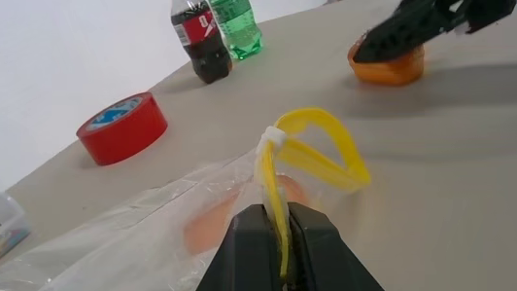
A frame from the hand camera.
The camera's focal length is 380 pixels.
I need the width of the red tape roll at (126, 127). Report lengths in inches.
4.2 inches
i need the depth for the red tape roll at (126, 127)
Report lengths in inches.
It's roughly 18.5 inches from the lens.
